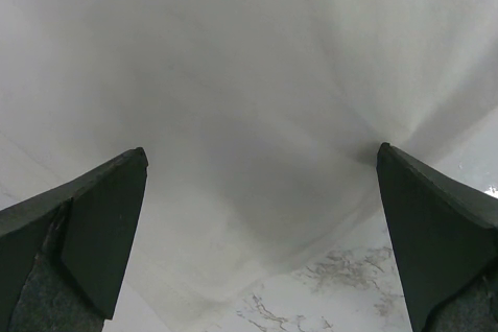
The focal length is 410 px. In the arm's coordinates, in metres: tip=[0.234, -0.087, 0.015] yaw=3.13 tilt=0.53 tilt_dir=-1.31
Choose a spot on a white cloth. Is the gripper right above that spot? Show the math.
White cloth: pixel (253, 17)
Spot straight below the gripper: (263, 149)
Gap right in the picture ≈ -0.003 m
Gap up in the picture ≈ 0.050 m
Picture right, in the arm's axes = (cos(yaw), sin(yaw)) = (cos(3.13), sin(3.13)) = (-1.000, 0.012)
Picture up, in the arm's axes = (-sin(yaw), cos(yaw)) = (-0.012, -1.000)
Move = gap right · picture right + gap up · picture up = -0.003 · (-1.000, 0.012) + 0.050 · (-0.012, -1.000) = (0.002, -0.050) m
Target = tip + move = (0.234, -0.087) + (0.002, -0.050) = (0.236, -0.137) m
Length of the move = √(0.002² + (-0.050)²) = 0.050 m
Lined up (within 0.02 m)? 0.050 ≥ 0.02, so no
